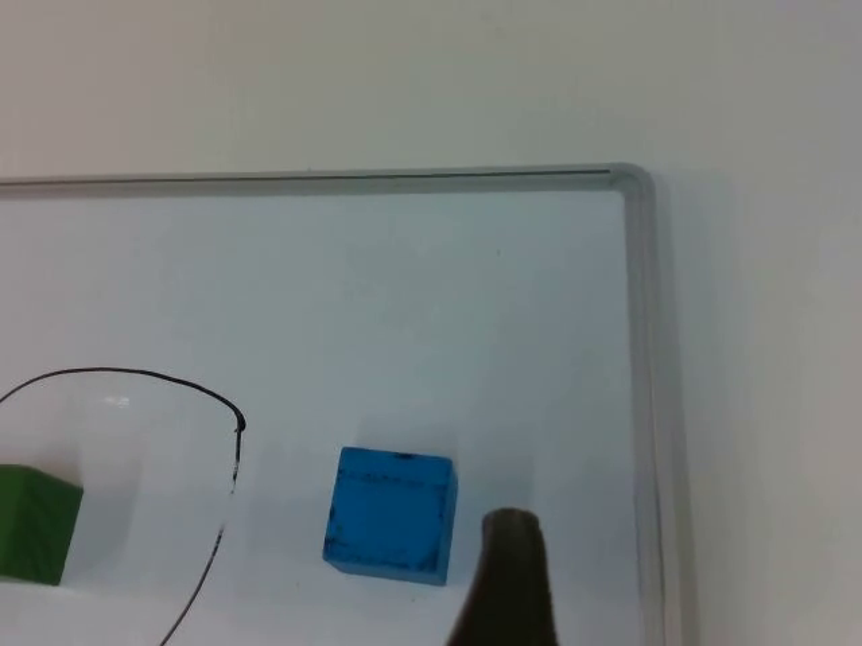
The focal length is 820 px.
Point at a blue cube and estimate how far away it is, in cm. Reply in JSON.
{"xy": [388, 514], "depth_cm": 35.3}
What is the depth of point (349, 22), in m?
0.549
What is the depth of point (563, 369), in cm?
42.5
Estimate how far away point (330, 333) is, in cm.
44.9
